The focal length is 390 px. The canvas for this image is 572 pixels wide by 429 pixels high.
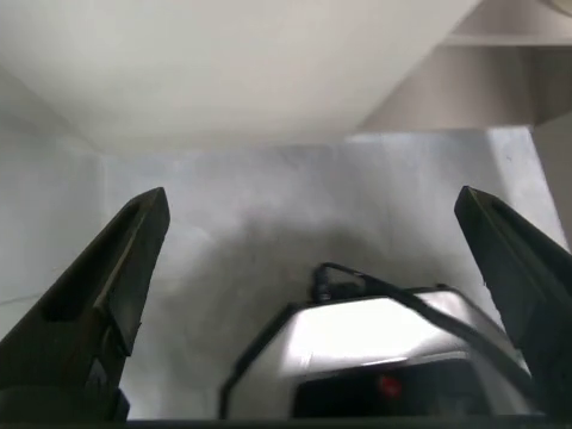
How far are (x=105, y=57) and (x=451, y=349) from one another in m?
0.553

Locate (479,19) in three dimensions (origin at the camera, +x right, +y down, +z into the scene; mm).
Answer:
(197, -198, 392)

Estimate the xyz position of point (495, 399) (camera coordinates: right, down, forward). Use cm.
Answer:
(30.2, 26.8, 55.0)

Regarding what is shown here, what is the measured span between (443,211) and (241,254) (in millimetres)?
442

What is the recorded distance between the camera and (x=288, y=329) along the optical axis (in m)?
0.528

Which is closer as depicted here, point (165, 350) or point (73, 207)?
point (73, 207)

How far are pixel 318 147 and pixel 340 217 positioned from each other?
0.154 m

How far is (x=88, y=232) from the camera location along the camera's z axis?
2.157ft

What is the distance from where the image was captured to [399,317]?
533mm

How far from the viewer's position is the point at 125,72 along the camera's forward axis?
36.9cm

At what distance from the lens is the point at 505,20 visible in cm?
39.6

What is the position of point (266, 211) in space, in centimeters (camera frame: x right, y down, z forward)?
(-4.1, -0.6, 78.3)

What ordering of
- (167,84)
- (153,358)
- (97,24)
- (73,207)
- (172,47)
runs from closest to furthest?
(97,24) → (172,47) → (167,84) → (73,207) → (153,358)

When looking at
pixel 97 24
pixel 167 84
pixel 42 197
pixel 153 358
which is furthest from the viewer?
pixel 153 358

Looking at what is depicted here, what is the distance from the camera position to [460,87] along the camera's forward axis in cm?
72.7

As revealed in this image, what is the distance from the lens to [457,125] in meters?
0.715

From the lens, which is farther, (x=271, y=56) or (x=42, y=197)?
(x=42, y=197)

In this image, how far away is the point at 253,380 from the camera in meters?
0.521

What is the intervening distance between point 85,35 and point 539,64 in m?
0.781

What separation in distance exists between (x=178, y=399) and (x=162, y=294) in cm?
20.1

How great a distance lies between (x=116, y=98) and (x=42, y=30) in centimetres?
13.4

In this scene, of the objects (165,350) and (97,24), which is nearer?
(97,24)

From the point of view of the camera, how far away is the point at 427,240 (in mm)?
821
